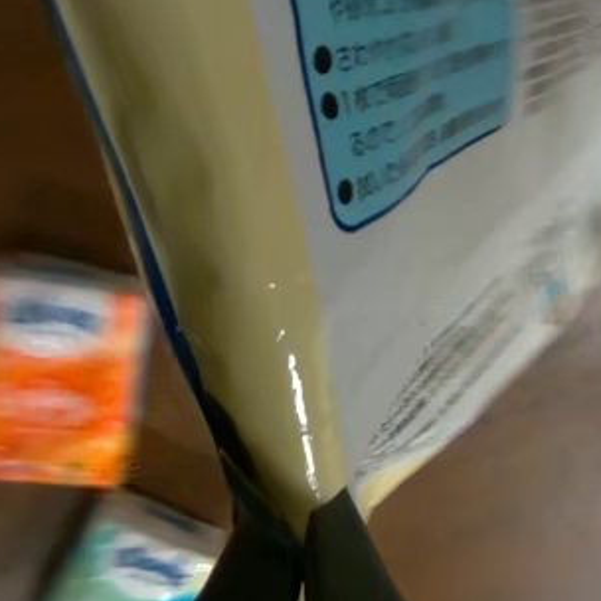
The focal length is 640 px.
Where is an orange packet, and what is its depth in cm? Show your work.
Pixel: (56, 337)
Edges: (48, 481), (60, 266)
Size in pixels = sqrt((60 - 48)^2 + (481 - 266)^2) = 215 px
True size: about 7.5 cm
Distance = focal length * true size / size in pixels = 640 * 7.5 / 215 = 22.3 cm
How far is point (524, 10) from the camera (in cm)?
22.3
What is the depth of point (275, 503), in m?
0.08
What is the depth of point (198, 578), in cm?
24.2
